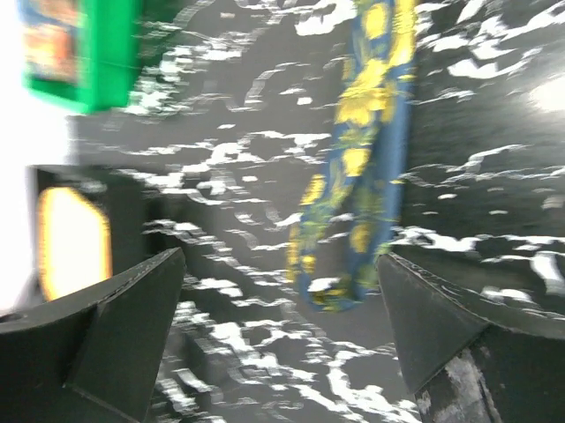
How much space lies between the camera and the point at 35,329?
0.062 meters

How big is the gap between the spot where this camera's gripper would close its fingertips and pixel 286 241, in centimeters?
15.5

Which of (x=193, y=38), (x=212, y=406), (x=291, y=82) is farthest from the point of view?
(x=212, y=406)

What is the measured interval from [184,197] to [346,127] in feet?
0.710

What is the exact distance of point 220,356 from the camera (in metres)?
0.387

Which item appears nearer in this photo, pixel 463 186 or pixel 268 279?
pixel 463 186

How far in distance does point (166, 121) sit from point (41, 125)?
32.0cm

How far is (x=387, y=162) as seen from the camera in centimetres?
23.1

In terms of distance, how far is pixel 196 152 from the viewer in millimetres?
368

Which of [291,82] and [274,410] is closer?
[291,82]

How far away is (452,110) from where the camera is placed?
8.22 inches

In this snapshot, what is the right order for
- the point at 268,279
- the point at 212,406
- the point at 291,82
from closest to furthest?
the point at 291,82
the point at 268,279
the point at 212,406

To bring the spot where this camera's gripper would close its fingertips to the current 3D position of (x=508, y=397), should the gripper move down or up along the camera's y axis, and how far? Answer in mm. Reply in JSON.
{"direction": "down", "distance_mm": 17}

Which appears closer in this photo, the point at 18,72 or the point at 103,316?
the point at 103,316

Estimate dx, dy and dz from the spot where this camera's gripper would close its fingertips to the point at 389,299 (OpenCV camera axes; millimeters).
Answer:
(43, 14, -15)

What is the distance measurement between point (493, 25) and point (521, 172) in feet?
0.276

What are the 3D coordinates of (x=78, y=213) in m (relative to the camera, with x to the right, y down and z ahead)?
(-0.269, -0.001, 0.447)

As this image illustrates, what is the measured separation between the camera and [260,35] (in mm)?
293

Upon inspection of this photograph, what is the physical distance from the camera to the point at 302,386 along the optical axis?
31.4cm

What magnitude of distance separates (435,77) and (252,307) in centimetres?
25.3

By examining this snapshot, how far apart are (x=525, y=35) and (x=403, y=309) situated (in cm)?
16.8

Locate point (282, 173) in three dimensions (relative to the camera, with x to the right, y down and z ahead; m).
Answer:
(-0.001, -0.036, 0.297)

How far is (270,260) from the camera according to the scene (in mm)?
319

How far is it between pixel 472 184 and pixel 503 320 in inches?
5.90

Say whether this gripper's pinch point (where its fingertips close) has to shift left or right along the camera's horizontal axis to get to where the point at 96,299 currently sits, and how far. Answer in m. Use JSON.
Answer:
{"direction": "left", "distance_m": 0.046}

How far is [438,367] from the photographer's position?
93 millimetres

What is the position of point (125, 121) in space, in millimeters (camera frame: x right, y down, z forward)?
(-210, -125, 455)
